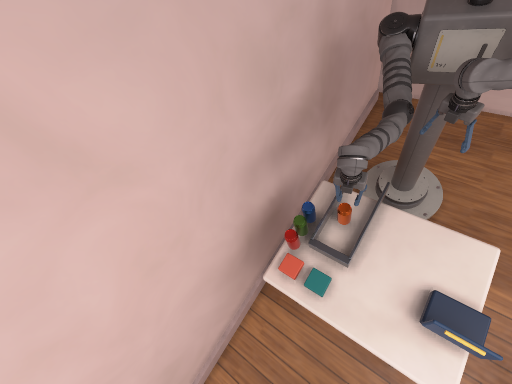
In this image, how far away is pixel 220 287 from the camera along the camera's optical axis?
4.475 ft

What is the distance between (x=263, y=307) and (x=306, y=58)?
154.6cm

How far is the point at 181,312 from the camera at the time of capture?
1.146 m

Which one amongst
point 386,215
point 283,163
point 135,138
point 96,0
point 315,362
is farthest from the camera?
point 315,362

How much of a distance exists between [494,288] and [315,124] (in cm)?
142.5

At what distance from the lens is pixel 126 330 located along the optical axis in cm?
89.9

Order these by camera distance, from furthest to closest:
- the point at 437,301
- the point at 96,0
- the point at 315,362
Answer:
the point at 315,362, the point at 437,301, the point at 96,0

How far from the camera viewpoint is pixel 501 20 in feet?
2.616

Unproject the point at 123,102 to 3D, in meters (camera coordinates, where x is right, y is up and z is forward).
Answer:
(-0.309, 0.209, 0.590)

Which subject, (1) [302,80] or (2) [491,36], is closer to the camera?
(2) [491,36]

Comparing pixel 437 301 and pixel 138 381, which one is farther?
pixel 138 381

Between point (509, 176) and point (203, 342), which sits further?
point (509, 176)

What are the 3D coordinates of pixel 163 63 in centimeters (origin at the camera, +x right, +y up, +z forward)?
(-23.1, 32.0, 63.2)

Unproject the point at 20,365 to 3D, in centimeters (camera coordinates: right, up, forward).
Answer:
(-59.1, -43.5, 63.5)

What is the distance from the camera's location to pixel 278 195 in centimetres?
151.2

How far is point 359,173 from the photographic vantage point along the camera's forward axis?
30.08 inches

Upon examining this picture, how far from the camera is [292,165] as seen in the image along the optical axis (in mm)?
1507

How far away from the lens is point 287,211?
1.739 metres

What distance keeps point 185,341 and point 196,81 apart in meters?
1.223

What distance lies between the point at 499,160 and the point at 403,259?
1.584 meters

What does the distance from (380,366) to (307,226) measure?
1051 millimetres

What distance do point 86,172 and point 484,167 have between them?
242.5 centimetres

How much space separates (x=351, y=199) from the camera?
3.737 feet
